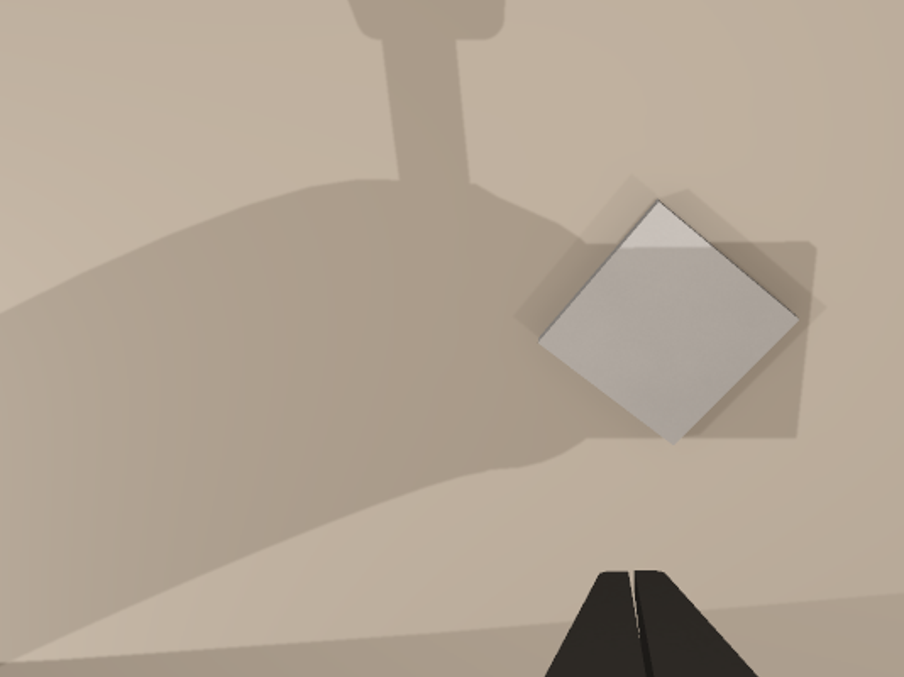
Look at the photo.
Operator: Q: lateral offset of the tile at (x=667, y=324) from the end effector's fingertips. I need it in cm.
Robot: The horizontal offset in the image from the tool tip to the tile at (x=667, y=324) is 1.7 cm right.
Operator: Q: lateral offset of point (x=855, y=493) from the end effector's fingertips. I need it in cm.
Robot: The horizontal offset in the image from the tool tip to point (x=855, y=493) is 7.5 cm right.
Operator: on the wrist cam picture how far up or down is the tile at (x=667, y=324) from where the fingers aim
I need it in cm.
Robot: From the hand camera's perspective, the tile at (x=667, y=324) is offset from the gripper centerline by 1.3 cm up.
